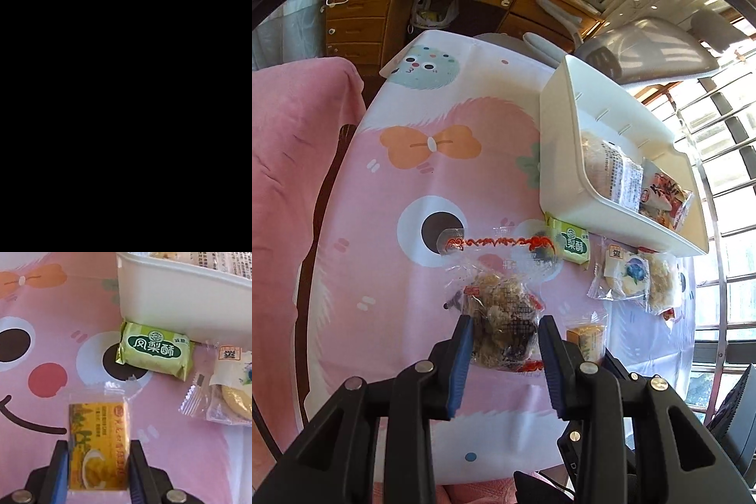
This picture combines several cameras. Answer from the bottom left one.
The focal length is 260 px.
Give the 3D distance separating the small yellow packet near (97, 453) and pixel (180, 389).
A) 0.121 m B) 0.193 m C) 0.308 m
A) 0.121 m
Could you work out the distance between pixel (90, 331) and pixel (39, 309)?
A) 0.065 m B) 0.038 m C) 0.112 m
A) 0.065 m
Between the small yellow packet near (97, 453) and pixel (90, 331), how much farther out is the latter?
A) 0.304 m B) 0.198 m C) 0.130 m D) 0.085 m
C) 0.130 m
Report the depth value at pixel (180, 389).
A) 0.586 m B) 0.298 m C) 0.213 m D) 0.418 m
C) 0.213 m
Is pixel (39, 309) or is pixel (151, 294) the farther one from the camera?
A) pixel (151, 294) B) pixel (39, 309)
B) pixel (39, 309)
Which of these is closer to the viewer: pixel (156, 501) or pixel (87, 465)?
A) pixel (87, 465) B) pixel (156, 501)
B) pixel (156, 501)
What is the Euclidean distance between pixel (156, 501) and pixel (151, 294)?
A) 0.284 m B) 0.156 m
B) 0.156 m
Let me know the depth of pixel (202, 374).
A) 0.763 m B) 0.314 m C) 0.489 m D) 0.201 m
D) 0.201 m
